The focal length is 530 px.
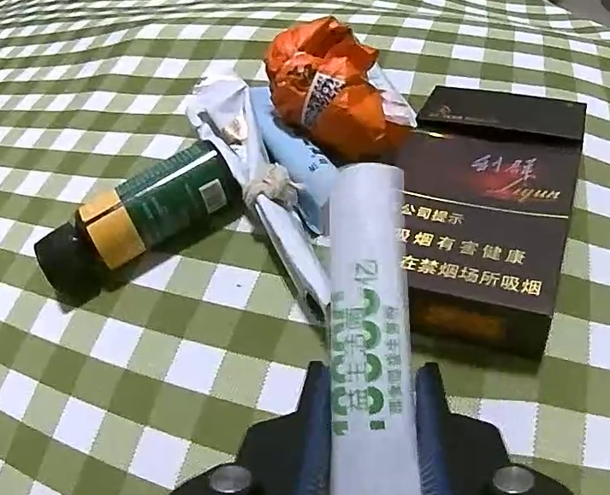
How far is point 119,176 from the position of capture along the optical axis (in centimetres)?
20.7

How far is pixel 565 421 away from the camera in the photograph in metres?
0.116

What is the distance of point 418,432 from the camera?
103 millimetres

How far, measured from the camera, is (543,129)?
148 millimetres

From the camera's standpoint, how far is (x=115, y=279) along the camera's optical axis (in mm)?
172

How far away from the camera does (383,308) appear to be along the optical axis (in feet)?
0.371

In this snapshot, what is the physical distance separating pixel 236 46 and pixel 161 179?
119mm

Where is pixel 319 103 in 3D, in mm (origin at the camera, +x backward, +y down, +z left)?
(-171, -48, -4)

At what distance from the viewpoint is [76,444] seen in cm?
13.5

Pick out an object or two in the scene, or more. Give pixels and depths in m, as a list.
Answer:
- crumpled orange wrapper [333,97]: 0.170 m

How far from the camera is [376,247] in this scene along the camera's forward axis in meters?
0.118

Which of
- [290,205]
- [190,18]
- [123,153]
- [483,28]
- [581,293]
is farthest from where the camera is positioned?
[190,18]

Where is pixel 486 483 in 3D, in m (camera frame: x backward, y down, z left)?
(-0.076, 0.039, -0.028)

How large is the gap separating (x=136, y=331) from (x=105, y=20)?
253mm

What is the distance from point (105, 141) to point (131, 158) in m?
0.024

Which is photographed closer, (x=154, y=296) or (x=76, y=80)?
(x=154, y=296)

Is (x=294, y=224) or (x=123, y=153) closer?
(x=294, y=224)

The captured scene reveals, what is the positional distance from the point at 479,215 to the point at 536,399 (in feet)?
0.168
